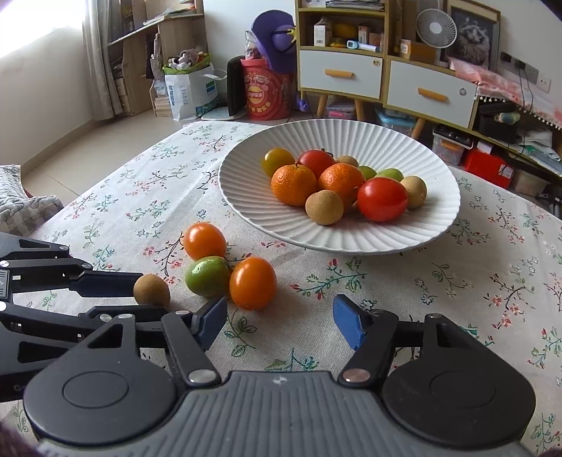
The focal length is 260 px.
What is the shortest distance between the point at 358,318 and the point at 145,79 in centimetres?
227.3

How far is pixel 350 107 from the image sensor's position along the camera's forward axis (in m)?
1.031

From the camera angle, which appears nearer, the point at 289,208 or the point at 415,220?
the point at 415,220

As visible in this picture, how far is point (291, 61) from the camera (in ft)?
3.381

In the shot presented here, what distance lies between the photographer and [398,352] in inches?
5.31

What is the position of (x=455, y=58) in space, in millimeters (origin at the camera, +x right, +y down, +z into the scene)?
(725, -737, 688)

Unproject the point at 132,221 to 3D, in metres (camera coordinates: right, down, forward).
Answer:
(-0.150, -0.018, 0.240)

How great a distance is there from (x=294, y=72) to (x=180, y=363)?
4.599 feet

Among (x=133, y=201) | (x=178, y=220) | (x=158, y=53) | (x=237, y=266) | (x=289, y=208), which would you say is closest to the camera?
(x=237, y=266)

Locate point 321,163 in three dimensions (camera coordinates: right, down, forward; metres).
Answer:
(0.037, -0.066, 0.222)

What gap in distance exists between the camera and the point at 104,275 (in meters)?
0.141

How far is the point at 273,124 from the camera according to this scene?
1206 millimetres

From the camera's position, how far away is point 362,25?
0.832 metres

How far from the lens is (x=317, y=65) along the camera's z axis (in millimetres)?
912

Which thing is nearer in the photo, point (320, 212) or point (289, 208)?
point (320, 212)

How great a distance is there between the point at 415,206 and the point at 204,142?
0.303 m

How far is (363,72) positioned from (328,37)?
22.3 centimetres

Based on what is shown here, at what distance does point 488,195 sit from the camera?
0.239 meters

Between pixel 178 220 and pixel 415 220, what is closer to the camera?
pixel 415 220

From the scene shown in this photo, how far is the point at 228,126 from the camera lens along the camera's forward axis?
39.5cm

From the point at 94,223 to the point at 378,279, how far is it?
29.4 cm

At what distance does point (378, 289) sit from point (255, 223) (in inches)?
3.67

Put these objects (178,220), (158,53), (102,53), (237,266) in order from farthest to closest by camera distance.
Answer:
(102,53) > (158,53) > (178,220) > (237,266)
